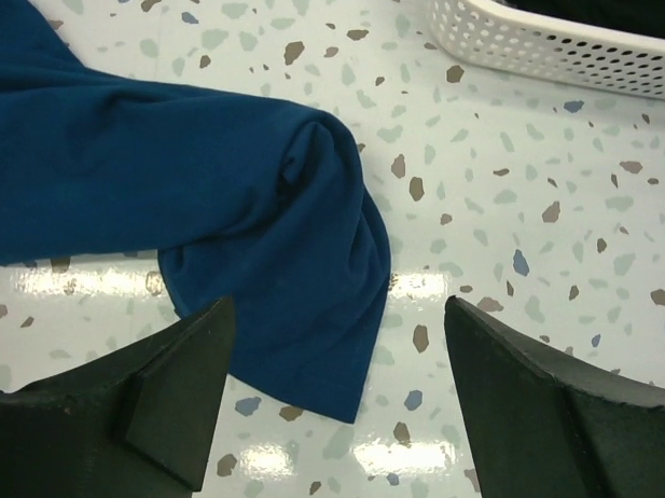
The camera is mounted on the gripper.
Looking through the camera, the spot at pixel (317, 300) is about 29.1cm away.
The actual distance between the spot at pixel (122, 277) and the spot at pixel (317, 300) is close to 14.7cm.
In camera coordinates, the spot at pixel (110, 358) has a depth of 9.2cm.
The camera sees the spot at pixel (122, 277) at a depth of 31.4cm.
As for the spot at pixel (281, 483) and the spot at pixel (503, 202), the farther away is the spot at pixel (503, 202).
Between the spot at pixel (443, 413) and the spot at pixel (461, 304), the one closer to the camera is the spot at pixel (461, 304).
